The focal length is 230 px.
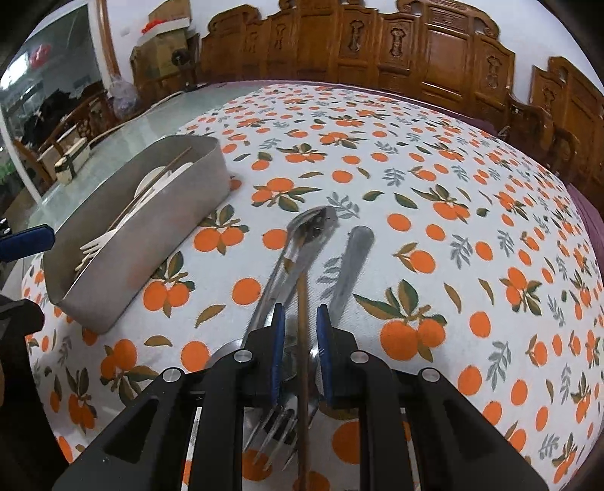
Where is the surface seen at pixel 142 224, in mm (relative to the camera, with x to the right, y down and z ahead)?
(-118, -23, 143)

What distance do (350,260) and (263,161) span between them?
0.17 metres

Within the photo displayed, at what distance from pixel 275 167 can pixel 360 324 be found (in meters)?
0.19

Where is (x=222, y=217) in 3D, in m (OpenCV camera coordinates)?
(-0.071, -0.034, 0.202)

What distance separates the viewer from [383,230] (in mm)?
182

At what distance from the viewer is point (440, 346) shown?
0.399 ft

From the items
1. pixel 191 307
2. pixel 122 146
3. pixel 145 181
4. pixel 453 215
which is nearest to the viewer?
pixel 191 307

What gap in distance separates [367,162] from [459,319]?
0.639 feet

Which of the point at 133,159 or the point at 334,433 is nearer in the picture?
the point at 334,433

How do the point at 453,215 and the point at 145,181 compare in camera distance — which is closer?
the point at 453,215

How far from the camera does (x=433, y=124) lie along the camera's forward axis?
0.34 metres

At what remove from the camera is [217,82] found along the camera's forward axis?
1.33m

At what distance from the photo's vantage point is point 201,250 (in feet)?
0.59

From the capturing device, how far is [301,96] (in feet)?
1.46

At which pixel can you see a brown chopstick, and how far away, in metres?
(302, 302), 0.148 metres

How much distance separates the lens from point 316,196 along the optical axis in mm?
211

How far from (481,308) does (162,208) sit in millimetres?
255

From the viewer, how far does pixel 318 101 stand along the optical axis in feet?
1.35
